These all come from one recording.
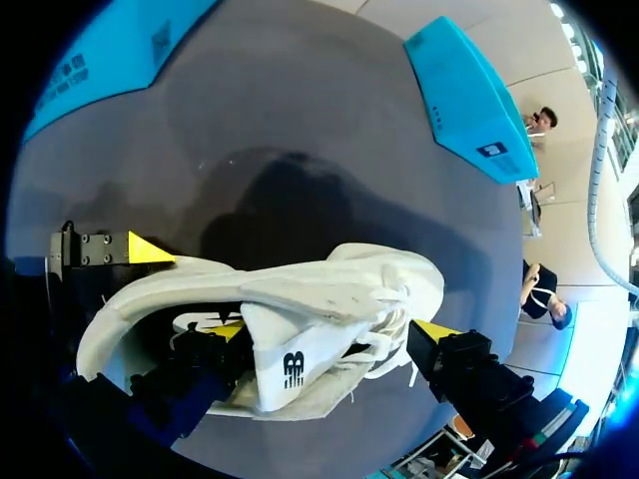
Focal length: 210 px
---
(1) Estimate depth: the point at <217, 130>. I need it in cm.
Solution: 14.8cm
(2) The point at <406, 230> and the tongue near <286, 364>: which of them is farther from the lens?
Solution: the point at <406, 230>
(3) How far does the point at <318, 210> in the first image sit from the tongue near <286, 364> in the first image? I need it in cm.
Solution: 14.6cm
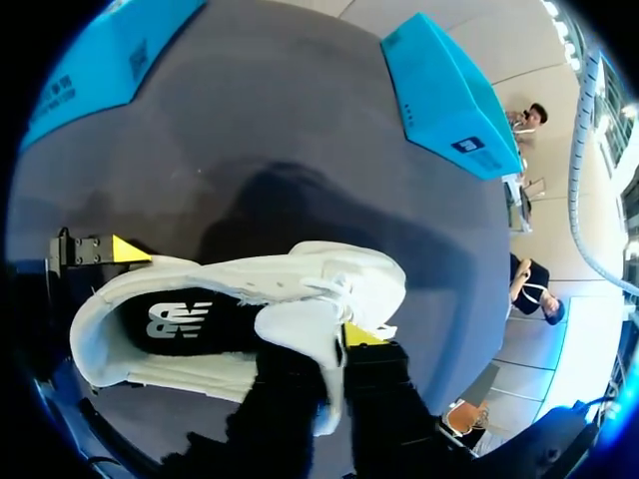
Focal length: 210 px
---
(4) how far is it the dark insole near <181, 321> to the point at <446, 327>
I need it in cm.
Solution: 42.5cm
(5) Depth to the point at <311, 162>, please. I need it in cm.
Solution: 22.2cm
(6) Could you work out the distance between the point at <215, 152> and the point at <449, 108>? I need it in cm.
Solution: 31.0cm
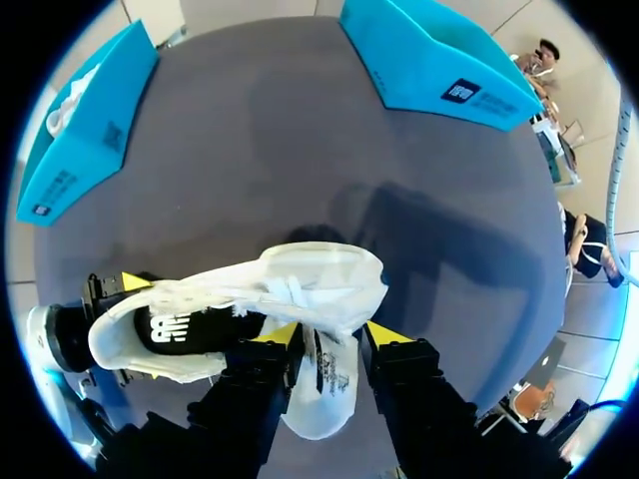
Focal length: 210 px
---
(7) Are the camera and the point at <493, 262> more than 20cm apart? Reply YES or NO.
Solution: YES
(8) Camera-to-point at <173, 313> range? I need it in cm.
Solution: 15.4cm
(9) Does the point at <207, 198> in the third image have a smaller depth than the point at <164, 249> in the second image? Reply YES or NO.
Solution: NO
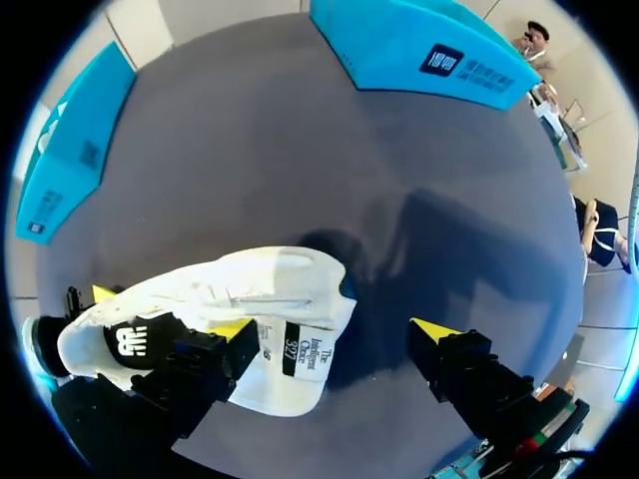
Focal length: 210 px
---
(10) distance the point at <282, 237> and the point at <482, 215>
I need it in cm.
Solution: 24.5cm
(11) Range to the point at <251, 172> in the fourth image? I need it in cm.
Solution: 18.9cm
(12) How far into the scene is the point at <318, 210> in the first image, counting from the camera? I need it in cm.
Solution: 19.3cm
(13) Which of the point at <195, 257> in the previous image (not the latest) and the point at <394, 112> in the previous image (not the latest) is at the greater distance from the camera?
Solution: the point at <394, 112> in the previous image (not the latest)
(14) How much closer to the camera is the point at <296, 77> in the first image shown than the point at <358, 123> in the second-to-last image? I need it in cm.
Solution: 6.1cm
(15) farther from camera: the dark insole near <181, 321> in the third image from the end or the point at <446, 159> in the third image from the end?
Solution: the point at <446, 159> in the third image from the end
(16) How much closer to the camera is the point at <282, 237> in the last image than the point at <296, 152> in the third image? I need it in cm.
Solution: 4.0cm
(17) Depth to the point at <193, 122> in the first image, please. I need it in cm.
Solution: 13.6cm
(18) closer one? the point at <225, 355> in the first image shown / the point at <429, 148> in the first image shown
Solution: the point at <225, 355> in the first image shown
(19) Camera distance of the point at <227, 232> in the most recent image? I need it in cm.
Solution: 18.0cm
